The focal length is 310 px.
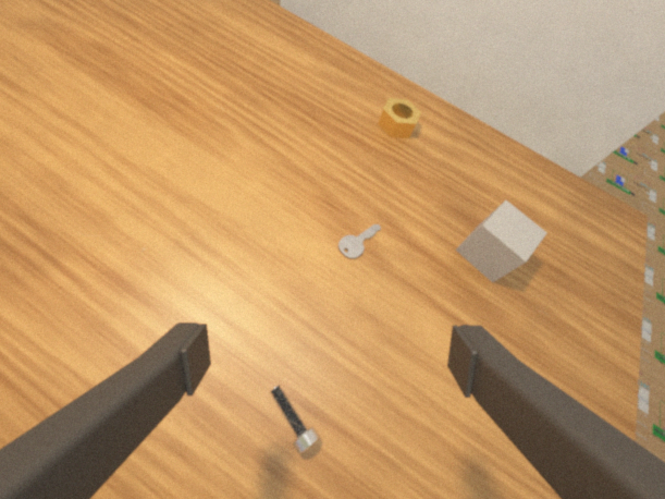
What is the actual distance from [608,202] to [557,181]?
64mm

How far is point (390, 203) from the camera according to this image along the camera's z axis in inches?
11.82

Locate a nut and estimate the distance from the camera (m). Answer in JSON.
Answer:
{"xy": [398, 124], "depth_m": 0.330}

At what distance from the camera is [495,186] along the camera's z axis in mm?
339

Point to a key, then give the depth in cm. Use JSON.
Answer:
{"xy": [356, 243], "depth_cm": 26.8}

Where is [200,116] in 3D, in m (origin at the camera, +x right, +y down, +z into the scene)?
(-0.128, -0.130, 0.308)

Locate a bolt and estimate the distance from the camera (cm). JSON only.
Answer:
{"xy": [295, 423], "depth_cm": 19.0}

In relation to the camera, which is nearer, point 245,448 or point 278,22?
point 245,448

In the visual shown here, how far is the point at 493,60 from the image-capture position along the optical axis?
56.2cm

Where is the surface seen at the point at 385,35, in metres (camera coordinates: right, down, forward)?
(0.108, -0.430, 0.631)

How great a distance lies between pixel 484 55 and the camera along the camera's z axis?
563 millimetres

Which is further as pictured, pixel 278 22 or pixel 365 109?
pixel 278 22

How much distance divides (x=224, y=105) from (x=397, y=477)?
13.73 inches

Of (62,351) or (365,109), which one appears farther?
(365,109)

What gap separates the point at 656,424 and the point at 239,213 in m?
1.62

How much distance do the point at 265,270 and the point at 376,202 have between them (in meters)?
0.12

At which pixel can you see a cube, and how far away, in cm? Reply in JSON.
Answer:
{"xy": [502, 242], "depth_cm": 24.8}

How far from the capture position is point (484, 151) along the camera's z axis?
0.36m

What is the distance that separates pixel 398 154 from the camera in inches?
13.19

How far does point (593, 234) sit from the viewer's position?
1.091 ft

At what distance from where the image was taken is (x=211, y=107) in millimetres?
316
